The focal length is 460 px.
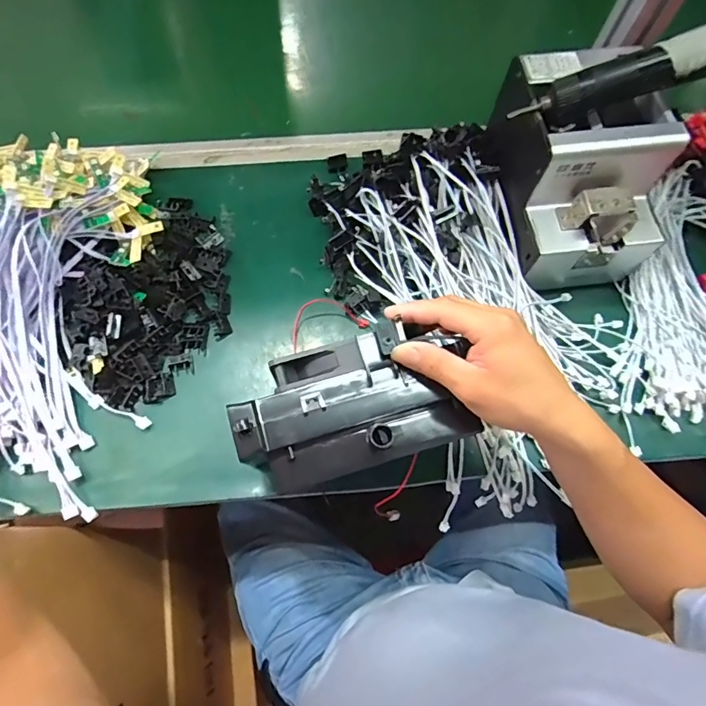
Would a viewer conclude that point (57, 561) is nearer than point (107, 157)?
Yes

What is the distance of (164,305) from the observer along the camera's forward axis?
0.474 metres

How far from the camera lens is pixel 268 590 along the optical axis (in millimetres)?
581

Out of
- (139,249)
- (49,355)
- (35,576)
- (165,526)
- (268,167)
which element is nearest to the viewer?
(35,576)

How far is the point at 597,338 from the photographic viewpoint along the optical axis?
1.547ft

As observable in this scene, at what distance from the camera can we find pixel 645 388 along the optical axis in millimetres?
463

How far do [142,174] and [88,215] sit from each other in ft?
0.270

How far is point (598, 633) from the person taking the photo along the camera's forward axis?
0.294 metres

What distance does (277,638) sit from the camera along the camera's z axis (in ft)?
1.817

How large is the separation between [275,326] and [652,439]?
0.395 metres

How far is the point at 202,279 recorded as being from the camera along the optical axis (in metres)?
0.494

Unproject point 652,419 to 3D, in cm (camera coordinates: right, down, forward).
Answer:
(29.3, 6.5, 45.6)

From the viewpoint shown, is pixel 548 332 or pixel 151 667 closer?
pixel 548 332

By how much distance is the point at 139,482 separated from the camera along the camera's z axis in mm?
433

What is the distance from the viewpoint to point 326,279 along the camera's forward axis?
503mm

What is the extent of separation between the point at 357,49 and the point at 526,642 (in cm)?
159.8

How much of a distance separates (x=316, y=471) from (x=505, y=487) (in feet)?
0.686

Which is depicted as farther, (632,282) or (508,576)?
(508,576)

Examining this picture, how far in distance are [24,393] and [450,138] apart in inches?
20.03

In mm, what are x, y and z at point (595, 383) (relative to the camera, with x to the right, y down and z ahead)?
(240, 30, 460)

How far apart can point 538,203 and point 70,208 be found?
1.608ft

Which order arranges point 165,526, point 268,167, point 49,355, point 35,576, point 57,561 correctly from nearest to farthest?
point 35,576 → point 57,561 → point 49,355 → point 268,167 → point 165,526

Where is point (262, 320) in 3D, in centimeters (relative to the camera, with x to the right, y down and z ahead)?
(-9.8, -3.5, 49.3)
